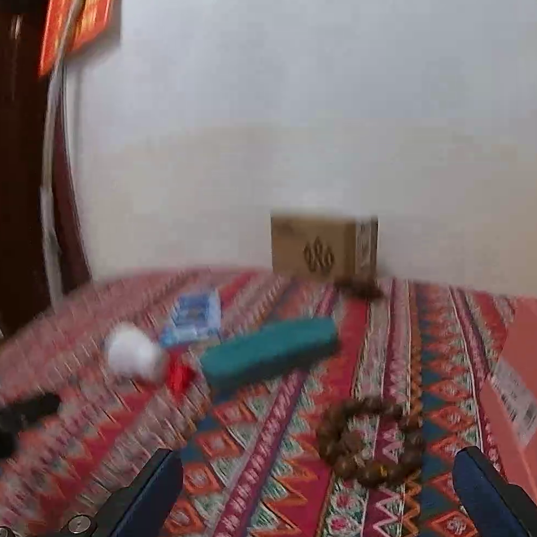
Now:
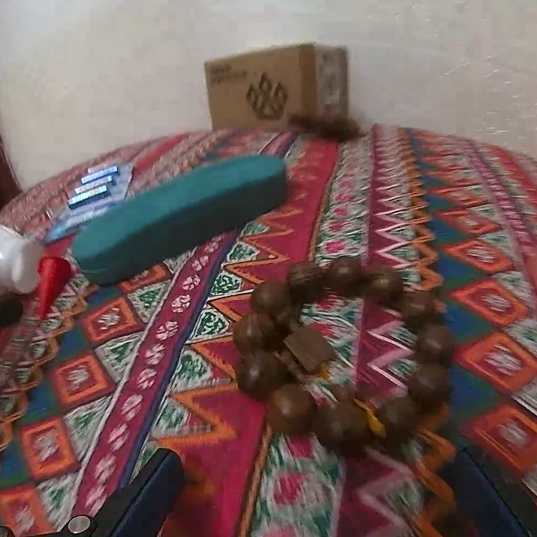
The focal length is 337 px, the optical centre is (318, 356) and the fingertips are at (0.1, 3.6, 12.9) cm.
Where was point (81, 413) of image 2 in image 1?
[221, 464]
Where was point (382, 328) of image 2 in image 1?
[388, 433]
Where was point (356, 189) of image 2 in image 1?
[379, 345]
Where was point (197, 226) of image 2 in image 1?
[286, 365]
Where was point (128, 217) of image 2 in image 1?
[242, 352]
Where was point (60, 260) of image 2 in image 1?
[186, 368]
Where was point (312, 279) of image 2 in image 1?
[355, 407]
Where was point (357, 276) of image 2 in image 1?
[377, 406]
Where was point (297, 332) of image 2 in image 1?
[347, 433]
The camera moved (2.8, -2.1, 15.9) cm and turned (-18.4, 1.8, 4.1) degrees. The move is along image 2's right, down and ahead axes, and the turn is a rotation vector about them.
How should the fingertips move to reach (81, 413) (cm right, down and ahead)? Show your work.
Same point in image 1: (221, 464)
Lens distortion: too large to triangulate
Depth ≈ 13.5 cm
Right of the camera ≈ -11.7 cm
Down from the camera ≈ 2.8 cm
Offset = (right, down, depth) - fingertips = (-11.7, 2.8, 13.5) - (0.1, 3.6, 12.9) = (-11.8, -0.8, 0.6) cm
Between the fingers? no
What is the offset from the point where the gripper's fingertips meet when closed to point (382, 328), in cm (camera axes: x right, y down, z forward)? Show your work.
Same point in image 1: (388, 433)
Lens distortion: small
Corrected for the turn = (388, 433) rotated by (18.4, -1.8, -4.1) degrees = (377, 319)
Disparity in y = 319 - 328 = -9 px, too small to triangulate
Depth ≈ 16.1 cm
Right of the camera = (x - centre x) × depth / focal length = (382 - 318) × 16.1 / 337 = 3.1 cm
Down from the camera = (y - centre y) × depth / focal length = (328 - 356) × 16.1 / 337 = -1.3 cm
Offset = (right, down, depth) - fingertips = (3.1, -1.3, 16.1) - (0.1, 3.6, 12.9) = (3.0, -4.9, 3.2) cm
Between the fingers? no
